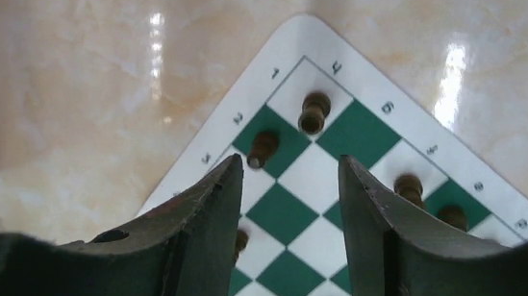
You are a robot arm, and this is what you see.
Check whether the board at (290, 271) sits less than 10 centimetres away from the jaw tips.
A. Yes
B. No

B

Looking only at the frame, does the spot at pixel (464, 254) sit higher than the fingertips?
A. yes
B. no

B

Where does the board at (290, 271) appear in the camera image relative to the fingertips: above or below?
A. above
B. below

B

